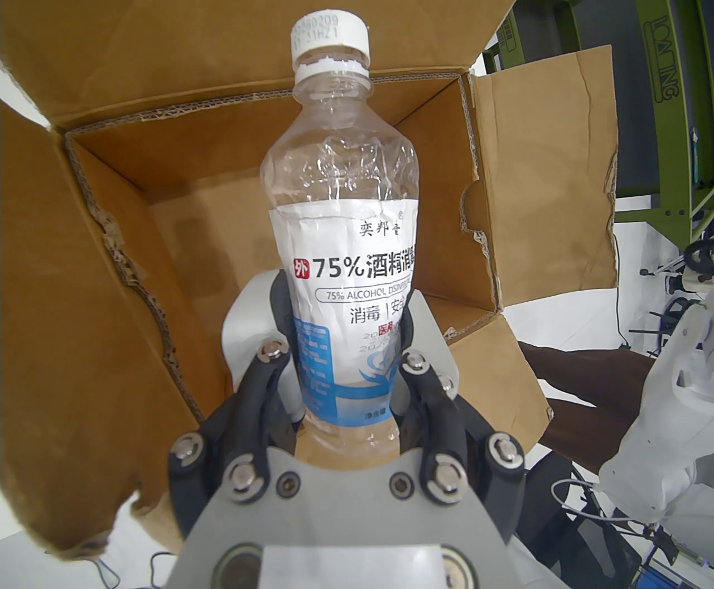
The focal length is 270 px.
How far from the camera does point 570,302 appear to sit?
174.4cm

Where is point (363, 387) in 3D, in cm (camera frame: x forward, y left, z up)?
(11.5, -0.7, -3.9)

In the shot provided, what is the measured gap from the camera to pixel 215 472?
0.223ft

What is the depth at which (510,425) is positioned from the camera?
251 mm

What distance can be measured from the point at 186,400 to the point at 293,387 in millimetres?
123

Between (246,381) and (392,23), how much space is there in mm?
219

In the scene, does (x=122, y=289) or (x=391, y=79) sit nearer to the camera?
(x=122, y=289)

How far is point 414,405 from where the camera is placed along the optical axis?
8.4cm

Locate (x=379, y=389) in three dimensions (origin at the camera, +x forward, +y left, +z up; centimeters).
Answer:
(11.8, -1.4, -4.1)

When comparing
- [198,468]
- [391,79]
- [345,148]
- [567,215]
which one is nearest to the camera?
[198,468]

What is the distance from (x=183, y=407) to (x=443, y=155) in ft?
1.05

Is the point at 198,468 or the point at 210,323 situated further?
the point at 210,323

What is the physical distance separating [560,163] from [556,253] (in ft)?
0.29

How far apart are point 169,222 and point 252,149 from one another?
0.416ft

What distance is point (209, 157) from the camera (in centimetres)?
23.2

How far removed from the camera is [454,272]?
324mm

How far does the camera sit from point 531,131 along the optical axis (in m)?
0.23

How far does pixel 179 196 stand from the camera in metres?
0.29

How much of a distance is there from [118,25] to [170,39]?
22 millimetres

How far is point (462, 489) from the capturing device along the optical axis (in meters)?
0.06

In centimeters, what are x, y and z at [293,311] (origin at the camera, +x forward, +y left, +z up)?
(11.7, 2.4, -0.6)

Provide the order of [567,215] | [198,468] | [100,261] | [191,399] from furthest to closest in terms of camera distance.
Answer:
[567,215], [191,399], [100,261], [198,468]
